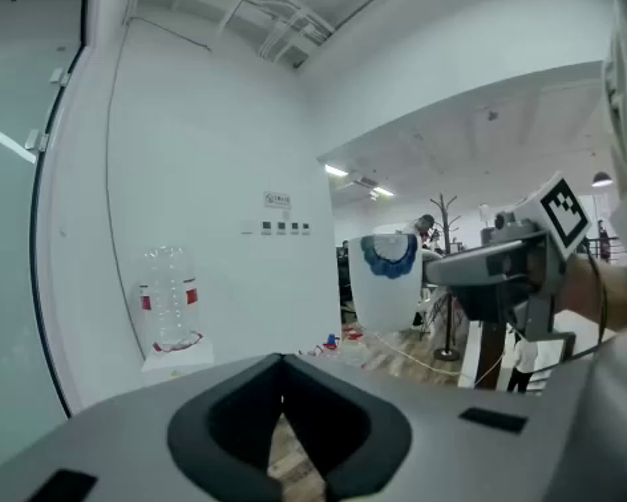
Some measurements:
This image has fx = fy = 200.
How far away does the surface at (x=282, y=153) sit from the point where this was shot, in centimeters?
~152.5 centimeters

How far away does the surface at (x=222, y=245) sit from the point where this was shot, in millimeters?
~1101 millimeters

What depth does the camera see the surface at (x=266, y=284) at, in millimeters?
~1314 millimeters

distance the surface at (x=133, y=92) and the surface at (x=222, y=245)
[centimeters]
~110.4 centimeters

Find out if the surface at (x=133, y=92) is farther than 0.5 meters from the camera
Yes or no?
Yes

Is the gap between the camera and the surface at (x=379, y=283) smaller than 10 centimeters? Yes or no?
No

